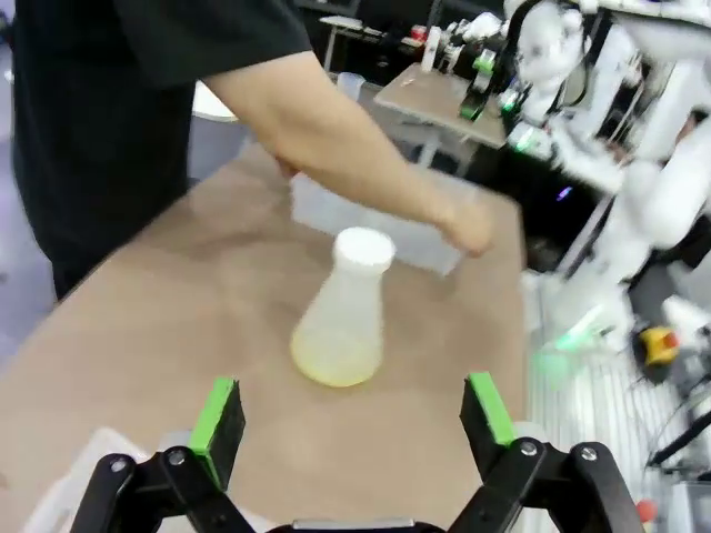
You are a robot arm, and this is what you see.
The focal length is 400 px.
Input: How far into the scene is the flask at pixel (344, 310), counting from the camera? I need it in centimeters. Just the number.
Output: 37.5
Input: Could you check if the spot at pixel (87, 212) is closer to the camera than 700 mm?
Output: Yes
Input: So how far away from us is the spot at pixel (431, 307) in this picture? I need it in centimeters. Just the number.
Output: 56.4
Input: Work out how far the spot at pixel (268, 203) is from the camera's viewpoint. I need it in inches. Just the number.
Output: 26.4
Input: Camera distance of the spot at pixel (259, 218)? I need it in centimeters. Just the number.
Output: 63.5
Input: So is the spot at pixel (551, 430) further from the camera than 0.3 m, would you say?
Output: Yes
